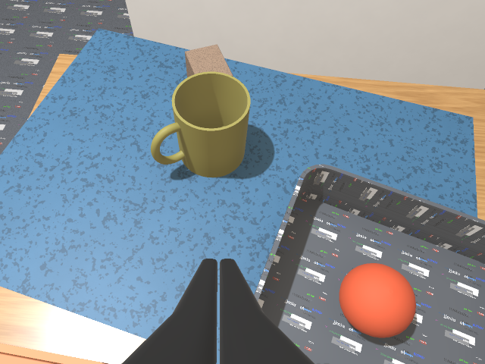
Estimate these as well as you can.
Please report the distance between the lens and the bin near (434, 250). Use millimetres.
I'd estimate 404 mm.

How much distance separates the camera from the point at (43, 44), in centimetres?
Around 173.8 cm.

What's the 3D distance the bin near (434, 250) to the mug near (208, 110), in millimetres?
My estimate is 311 mm.

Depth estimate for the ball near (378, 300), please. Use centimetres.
30.8 cm.

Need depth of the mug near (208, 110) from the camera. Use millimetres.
449 mm from the camera.

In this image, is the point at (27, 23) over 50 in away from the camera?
yes

